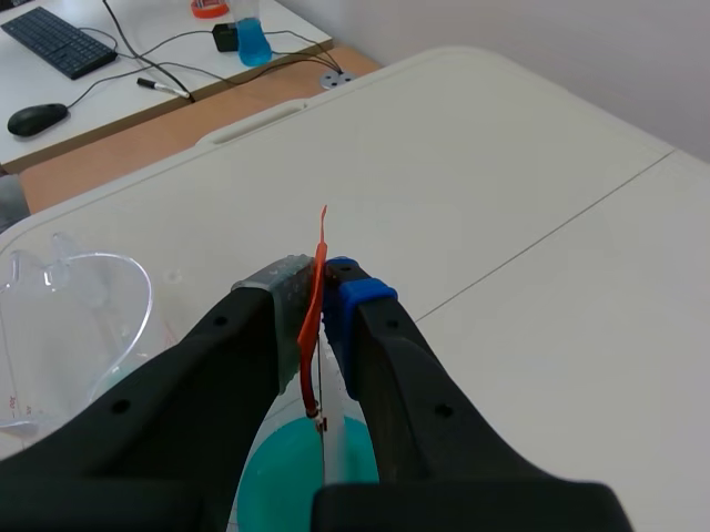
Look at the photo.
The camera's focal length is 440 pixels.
Which object, the keyboard located at (x=61, y=38) or point (x=627, y=416), has more distance to the camera? -> the keyboard located at (x=61, y=38)
Give me the depth of point (x=336, y=180). -> roughly 14.7 inches
How far from the camera would you say point (x=681, y=50) is? -> roughly 17.7 inches
What distance separates point (x=162, y=296) from the camera? -> roughly 12.2 inches
am i right that point (x=79, y=112) is further from camera than point (x=407, y=382)
(Y/N) -> Y
Tell me how far into the scene point (x=379, y=31) sits, measured from the camera. -> roughly 33.0 inches
